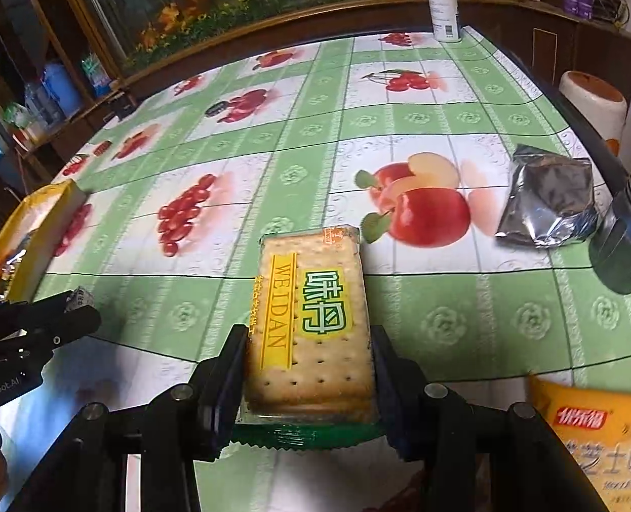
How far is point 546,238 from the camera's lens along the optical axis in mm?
138

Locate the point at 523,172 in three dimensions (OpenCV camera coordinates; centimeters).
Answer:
(13.0, -5.1, 15.7)

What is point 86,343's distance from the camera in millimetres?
190

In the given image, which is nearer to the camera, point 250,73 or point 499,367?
point 499,367

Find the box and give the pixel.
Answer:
(30,228)

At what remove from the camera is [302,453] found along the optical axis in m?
0.121

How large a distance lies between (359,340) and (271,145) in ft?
0.736

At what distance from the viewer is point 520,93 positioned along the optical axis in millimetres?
243

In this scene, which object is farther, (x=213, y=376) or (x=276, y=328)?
(x=276, y=328)

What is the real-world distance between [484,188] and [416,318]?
0.107 meters

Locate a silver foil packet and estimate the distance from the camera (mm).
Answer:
(549,203), 141 mm

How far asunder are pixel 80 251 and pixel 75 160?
1.215ft

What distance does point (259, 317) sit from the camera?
0.117m

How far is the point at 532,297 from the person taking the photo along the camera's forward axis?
134 millimetres

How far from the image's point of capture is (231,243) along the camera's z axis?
0.696 feet

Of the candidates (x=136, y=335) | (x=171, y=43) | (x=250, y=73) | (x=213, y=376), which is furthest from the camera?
(x=171, y=43)

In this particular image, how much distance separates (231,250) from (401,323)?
0.122m

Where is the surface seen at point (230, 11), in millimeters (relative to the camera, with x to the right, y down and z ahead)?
(-341, -1000, 952)

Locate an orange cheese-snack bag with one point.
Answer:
[612,456]

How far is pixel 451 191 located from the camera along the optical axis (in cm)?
19.1
